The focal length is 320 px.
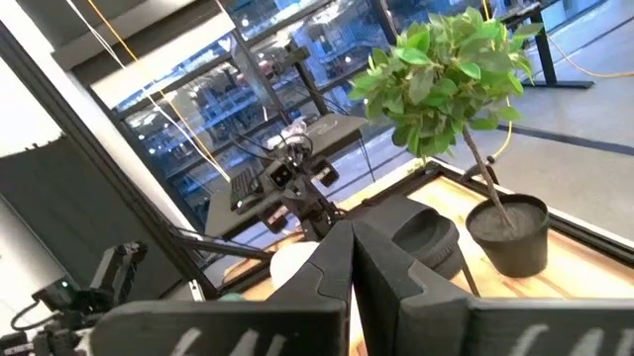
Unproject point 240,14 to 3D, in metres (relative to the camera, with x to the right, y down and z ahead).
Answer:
(-0.853, -1.703, 3.303)

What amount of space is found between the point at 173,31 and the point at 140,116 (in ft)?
3.203

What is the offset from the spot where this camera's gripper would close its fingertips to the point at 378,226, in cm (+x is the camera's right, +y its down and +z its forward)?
(6.1, 4.4, 30.1)

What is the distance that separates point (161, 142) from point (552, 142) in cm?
367.2

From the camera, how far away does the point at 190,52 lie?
3409 millimetres

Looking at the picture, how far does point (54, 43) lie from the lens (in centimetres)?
309.6

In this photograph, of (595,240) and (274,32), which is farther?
(274,32)

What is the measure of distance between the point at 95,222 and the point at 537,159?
361.2 cm

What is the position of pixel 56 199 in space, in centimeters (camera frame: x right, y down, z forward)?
(-227.1, 17.9, 271.1)

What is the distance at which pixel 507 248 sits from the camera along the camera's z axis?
477mm

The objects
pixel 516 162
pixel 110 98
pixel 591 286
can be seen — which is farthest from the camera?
pixel 110 98

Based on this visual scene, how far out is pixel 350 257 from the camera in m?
0.077

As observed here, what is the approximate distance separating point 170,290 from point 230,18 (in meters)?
2.811

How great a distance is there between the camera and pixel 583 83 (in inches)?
105.14

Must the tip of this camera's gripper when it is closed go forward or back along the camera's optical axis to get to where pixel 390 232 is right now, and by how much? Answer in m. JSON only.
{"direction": "forward", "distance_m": 0.281}

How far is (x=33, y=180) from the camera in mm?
2647

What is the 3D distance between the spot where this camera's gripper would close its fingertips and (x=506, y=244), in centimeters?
45.5

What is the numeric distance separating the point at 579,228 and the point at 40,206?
346.1cm

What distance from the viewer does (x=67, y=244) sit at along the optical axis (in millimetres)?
2662

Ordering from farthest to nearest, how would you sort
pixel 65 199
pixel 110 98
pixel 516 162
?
pixel 110 98 → pixel 65 199 → pixel 516 162

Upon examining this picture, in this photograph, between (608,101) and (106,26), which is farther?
(106,26)

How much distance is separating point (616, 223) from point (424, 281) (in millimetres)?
1954

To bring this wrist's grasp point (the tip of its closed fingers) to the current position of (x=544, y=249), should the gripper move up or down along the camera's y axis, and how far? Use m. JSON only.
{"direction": "down", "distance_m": 0.092}

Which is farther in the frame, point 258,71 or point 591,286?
point 258,71

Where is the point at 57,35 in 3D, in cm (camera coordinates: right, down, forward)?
(-257.0, -139.3, 308.0)

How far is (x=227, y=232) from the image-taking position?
1.194m

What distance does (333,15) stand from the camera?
3.541 metres
